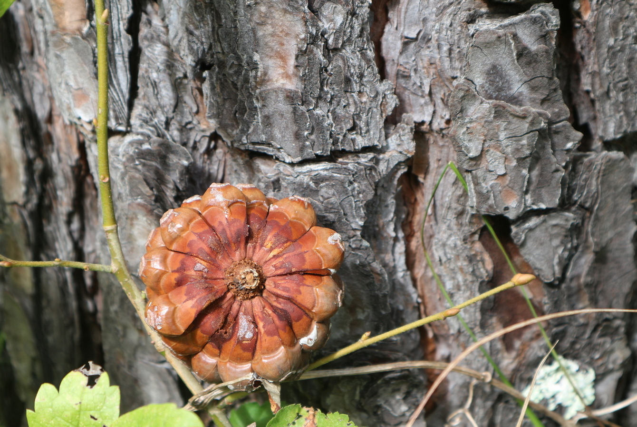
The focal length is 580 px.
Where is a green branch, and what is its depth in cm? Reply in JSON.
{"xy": [420, 322], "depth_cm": 15.4}
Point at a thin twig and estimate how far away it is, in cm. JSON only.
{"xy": [434, 365], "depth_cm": 18.4}
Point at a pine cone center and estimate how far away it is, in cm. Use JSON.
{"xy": [245, 279], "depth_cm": 14.5}
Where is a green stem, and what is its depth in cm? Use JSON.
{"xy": [447, 293], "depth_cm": 20.0}
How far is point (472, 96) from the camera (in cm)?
16.9
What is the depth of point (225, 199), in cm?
15.1
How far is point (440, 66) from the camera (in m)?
0.174
